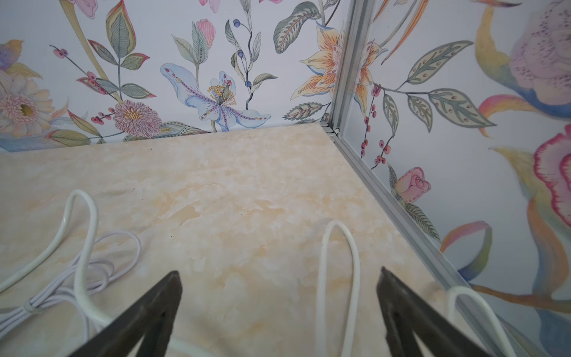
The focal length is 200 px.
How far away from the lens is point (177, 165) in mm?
372

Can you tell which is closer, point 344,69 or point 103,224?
point 103,224

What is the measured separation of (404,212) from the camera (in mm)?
367

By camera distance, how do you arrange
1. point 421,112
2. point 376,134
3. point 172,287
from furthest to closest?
point 376,134 → point 421,112 → point 172,287

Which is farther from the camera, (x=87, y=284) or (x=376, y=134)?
(x=376, y=134)

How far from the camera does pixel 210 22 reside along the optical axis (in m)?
0.370

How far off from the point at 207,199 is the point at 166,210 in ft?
0.191

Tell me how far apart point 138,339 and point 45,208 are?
37.3cm

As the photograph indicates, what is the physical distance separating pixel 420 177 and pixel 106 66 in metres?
0.596

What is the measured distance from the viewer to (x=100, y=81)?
38.2cm

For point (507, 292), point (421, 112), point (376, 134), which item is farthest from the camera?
point (376, 134)

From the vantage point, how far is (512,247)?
0.755 feet

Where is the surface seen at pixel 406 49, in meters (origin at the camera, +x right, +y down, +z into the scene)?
(0.216, -0.192, 0.336)

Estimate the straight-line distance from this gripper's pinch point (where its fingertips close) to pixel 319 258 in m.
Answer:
0.167

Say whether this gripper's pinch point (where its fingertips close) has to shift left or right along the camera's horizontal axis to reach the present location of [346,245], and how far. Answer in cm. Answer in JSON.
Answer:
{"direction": "right", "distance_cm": 8.8}

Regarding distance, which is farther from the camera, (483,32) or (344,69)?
(344,69)

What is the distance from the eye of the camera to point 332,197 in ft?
1.054

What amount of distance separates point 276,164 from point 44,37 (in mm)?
434

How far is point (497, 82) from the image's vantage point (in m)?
0.227

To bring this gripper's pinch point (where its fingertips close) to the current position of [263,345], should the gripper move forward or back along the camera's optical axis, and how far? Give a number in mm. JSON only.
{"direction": "forward", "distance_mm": 88}

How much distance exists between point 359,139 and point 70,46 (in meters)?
0.594

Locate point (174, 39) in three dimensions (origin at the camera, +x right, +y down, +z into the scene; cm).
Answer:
(-19.5, -22.9, 37.3)

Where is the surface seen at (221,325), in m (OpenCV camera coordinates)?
(-0.056, 0.140, 0.194)

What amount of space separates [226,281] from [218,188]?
14.6 centimetres

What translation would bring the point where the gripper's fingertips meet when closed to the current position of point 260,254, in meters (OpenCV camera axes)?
(-0.024, 0.046, 0.154)

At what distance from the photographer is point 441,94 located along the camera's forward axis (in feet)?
0.948

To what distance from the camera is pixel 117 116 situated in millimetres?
426
